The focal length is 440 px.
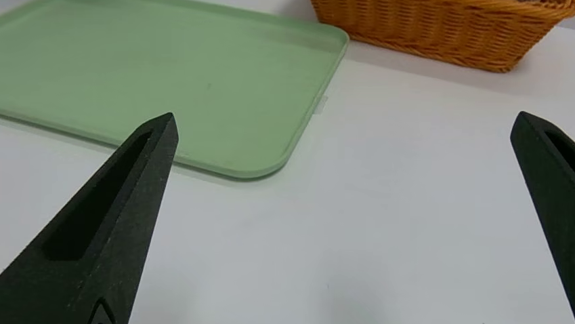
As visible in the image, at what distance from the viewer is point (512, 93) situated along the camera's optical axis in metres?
0.452

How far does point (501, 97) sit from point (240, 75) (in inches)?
10.64

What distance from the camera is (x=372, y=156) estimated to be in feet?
1.188

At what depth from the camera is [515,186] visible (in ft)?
1.115

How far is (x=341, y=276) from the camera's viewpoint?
0.269m

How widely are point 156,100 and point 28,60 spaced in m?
0.149

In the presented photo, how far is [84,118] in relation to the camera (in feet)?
1.213

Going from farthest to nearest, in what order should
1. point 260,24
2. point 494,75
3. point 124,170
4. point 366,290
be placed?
point 260,24, point 494,75, point 366,290, point 124,170

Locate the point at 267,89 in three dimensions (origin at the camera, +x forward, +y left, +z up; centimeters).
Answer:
(42.8, 1.9, 7.0)

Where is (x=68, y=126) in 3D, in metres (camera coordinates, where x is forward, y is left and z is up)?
(0.352, 0.173, 0.028)

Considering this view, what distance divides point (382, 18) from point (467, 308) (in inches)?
12.44

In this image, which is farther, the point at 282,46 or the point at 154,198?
the point at 282,46

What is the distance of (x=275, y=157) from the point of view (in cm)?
35.0

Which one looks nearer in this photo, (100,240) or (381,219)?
(100,240)

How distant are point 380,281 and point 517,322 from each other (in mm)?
80

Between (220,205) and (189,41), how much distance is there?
25.6 centimetres

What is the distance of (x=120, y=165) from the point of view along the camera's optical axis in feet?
0.341

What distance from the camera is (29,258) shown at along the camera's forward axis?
7.9 centimetres

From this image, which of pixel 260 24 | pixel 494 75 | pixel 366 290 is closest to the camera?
pixel 366 290

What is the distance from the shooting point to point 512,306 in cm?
25.6

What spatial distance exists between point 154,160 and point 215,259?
0.174 metres

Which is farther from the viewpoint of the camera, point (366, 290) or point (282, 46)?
point (282, 46)

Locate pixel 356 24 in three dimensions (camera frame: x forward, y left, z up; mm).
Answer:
(486, -77, 154)
